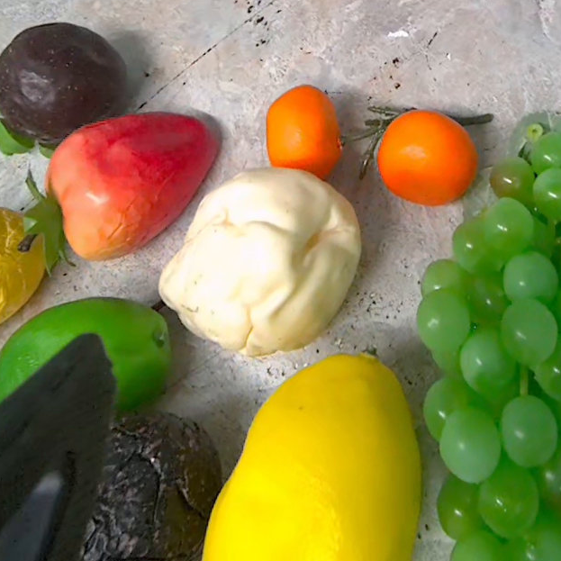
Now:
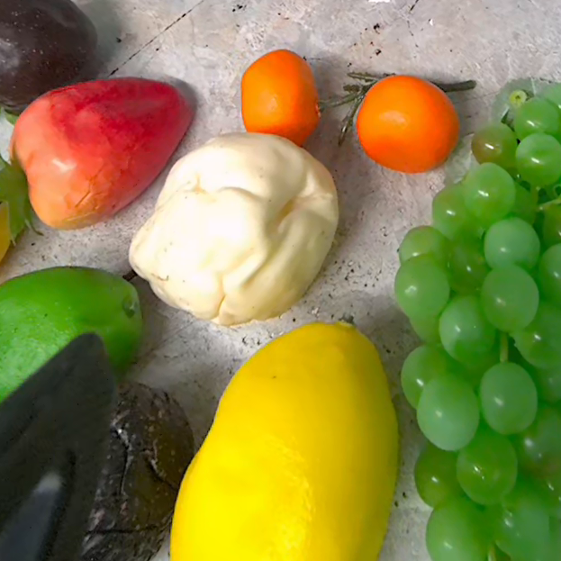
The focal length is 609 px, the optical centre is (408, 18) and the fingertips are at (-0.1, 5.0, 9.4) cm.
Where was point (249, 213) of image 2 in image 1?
[276, 247]
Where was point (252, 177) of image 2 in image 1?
[278, 211]
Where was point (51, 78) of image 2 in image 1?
[84, 113]
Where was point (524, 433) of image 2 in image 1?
[545, 466]
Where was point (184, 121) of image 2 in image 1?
[210, 154]
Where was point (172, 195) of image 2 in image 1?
[201, 229]
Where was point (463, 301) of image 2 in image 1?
[483, 334]
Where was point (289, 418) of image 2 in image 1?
[315, 448]
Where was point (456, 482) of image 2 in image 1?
[478, 514]
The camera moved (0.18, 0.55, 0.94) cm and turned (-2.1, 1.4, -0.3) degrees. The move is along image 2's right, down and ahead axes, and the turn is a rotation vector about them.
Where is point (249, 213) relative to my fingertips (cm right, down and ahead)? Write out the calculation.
In image 1: (276, 247)
Lens distortion: small
Without the rotation = (276, 247) rotated by (2.1, -1.4, 0.3) degrees = (261, 222)
Shift in x = 261 - 249 = 12 px
Pixels from centre = 261 - 408 = -147 px
Depth = (focal length * move right - pixels from centre * move ahead) / shift = (609 * 0.18 - (-147) * 0.94) / 12 = (109.62 - (-138.18)) / 12 = 247.8 / 12 = 20.7 cm
Right of the camera: about -5.4 cm
Down from the camera: about 6.2 cm
From the fingertips = (right, down, depth) - fingertips = (-5.4, 6.2, 20.7) - (-0.1, 5.0, 9.4) = (-5.3, 1.2, 11.3) cm
Is that point where the fingertips would close? no
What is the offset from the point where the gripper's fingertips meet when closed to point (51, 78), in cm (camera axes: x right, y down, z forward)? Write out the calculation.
In image 1: (84, 113)
Lens distortion: small
Without the rotation = (84, 113) rotated by (2.1, -1.4, 0.3) degrees = (66, 90)
Shift in x = 66 - 51 = 15 px
Pixels from centre = 66 - 408 = -342 px
Depth = (focal length * move right - pixels from centre * move ahead) / shift = (609 * 0.18 - (-342) * 0.94) / 15 = (109.62 - (-321.48)) / 15 = 431.1 / 15 = 28.7 cm
Right of the camera = (x - centre x) * depth / focal length = (51 - 408) * 28.7 / 609 = -16.8 cm
Down from the camera = (y - centre y) * depth / focal length = (78 - 18) * 28.7 / 609 = 2.8 cm
From the fingertips = (right, down, depth) - fingertips = (-16.8, 2.8, 28.7) - (-0.1, 5.0, 9.4) = (-16.7, -2.2, 19.3) cm
Is that point where the fingertips would close? no
